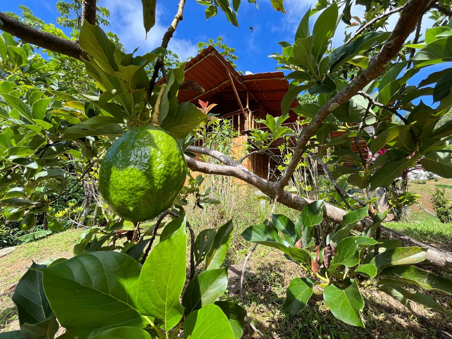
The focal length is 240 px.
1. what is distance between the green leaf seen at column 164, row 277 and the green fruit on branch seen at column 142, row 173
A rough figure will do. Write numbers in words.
fourteen centimetres
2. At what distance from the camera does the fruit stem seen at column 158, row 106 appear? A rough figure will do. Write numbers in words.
thirty-five centimetres
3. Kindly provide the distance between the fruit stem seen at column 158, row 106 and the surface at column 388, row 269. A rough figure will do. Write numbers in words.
fifty centimetres
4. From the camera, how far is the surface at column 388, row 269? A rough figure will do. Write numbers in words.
forty-four centimetres
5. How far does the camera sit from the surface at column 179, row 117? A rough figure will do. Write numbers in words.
thirty-eight centimetres
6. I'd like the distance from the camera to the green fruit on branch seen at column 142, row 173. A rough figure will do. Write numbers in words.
thirty-two centimetres
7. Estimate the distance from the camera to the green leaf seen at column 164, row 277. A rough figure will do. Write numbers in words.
twenty-six centimetres
